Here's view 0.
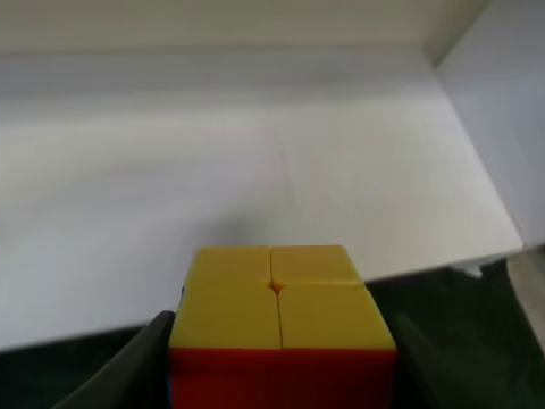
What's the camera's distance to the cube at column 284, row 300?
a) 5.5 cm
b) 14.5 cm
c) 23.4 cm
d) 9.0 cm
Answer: d) 9.0 cm
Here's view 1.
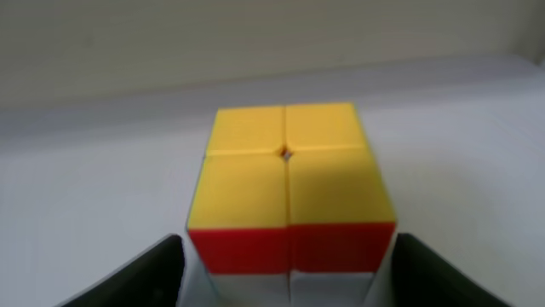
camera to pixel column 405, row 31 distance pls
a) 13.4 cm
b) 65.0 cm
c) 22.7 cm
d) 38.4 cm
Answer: c) 22.7 cm
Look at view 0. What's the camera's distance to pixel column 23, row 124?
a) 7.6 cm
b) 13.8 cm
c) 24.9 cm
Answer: c) 24.9 cm
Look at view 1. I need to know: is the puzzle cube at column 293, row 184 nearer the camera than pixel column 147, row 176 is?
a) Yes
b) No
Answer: a) Yes
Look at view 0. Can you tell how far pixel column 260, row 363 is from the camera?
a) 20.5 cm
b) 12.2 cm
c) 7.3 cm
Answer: c) 7.3 cm
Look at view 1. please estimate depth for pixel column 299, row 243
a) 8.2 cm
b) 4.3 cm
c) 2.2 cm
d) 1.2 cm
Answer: a) 8.2 cm
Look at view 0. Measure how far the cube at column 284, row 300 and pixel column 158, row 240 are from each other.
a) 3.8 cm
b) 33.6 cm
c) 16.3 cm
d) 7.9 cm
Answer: c) 16.3 cm
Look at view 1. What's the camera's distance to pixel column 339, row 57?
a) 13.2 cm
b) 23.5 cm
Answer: b) 23.5 cm
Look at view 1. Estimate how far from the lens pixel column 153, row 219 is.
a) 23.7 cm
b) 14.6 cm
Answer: b) 14.6 cm
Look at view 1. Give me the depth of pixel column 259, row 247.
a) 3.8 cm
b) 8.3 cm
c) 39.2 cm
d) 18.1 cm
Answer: b) 8.3 cm
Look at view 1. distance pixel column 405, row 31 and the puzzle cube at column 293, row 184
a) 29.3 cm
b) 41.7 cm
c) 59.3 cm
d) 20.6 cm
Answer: d) 20.6 cm
